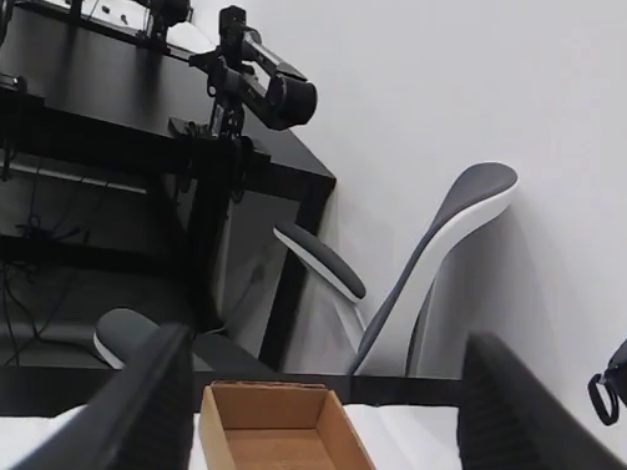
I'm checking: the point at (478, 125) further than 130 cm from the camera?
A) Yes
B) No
B
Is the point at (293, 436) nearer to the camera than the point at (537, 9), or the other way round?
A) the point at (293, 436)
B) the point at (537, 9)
A
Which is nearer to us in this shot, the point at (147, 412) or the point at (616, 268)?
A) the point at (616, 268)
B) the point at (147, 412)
B
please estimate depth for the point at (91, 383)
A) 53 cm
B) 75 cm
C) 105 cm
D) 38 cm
A
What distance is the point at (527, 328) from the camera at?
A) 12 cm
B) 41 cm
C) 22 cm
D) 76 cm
D
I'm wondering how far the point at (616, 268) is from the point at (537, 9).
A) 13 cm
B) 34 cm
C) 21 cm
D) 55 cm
B
